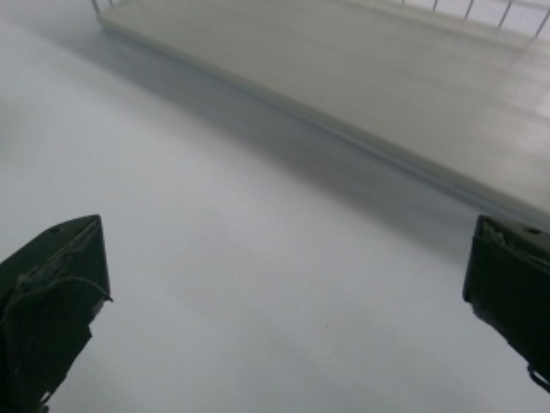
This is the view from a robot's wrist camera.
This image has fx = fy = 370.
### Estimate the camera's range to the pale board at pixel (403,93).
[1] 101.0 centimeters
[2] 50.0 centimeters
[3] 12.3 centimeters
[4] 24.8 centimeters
[4]

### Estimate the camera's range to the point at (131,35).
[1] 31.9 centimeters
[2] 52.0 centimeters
[1]

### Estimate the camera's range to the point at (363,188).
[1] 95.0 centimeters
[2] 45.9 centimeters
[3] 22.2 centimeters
[3]

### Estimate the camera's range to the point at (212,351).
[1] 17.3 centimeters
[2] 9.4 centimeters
[1]

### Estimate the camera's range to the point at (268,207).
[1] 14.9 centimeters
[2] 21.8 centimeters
[2]

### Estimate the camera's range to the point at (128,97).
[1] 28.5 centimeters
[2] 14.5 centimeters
[1]

